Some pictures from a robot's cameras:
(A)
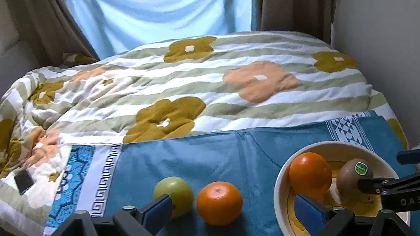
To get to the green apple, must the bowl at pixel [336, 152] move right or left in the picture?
left
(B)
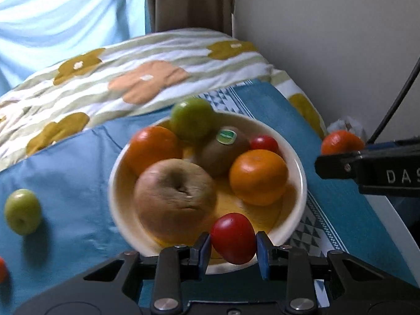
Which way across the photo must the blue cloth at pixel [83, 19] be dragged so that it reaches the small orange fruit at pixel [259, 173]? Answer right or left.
right
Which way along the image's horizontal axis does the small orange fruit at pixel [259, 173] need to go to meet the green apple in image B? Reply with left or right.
left
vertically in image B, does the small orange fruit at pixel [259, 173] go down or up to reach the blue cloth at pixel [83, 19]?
up
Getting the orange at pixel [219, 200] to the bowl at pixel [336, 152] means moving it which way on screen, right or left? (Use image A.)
right
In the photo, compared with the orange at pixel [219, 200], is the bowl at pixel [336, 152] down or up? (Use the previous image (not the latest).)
up
